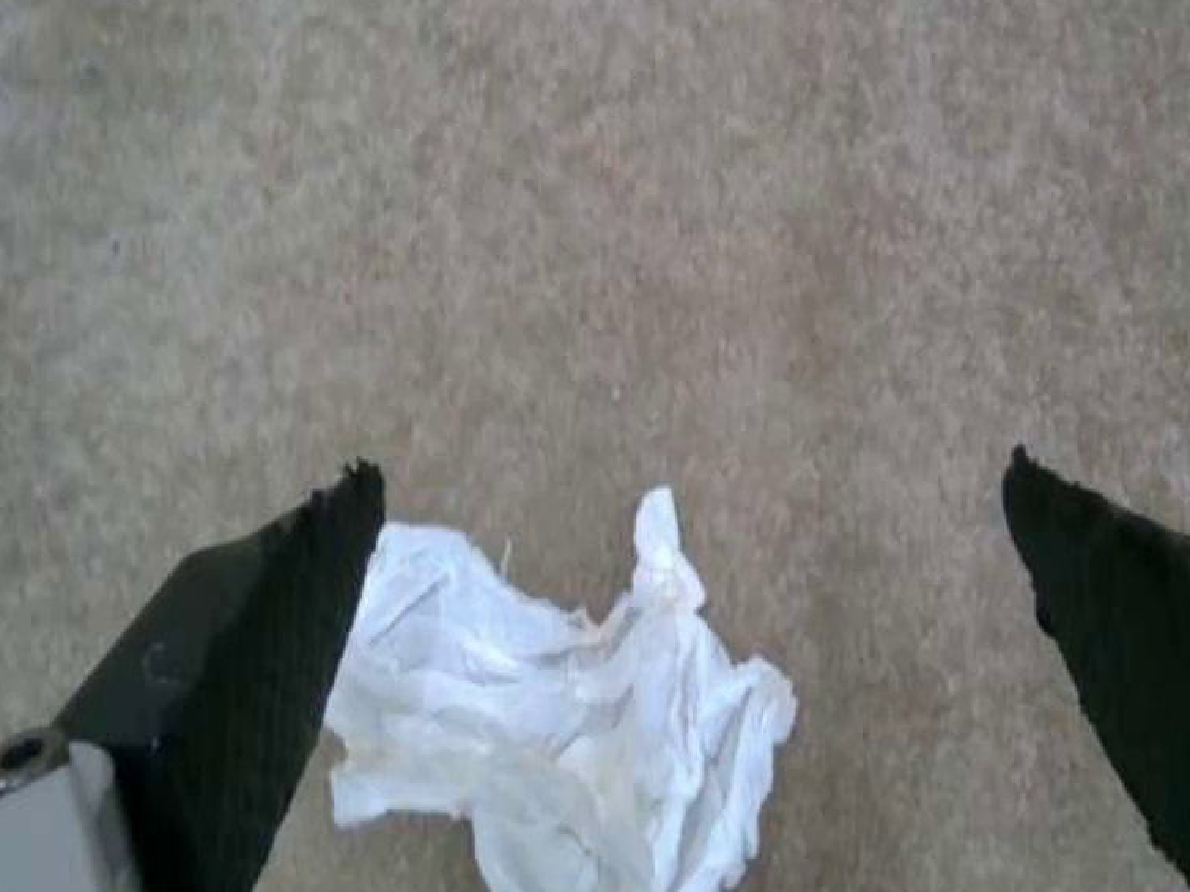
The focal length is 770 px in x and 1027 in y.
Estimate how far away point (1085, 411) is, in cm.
22.2
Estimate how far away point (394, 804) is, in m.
0.162
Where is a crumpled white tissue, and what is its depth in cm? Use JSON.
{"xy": [575, 729], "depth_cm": 17.2}
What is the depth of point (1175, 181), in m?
0.252
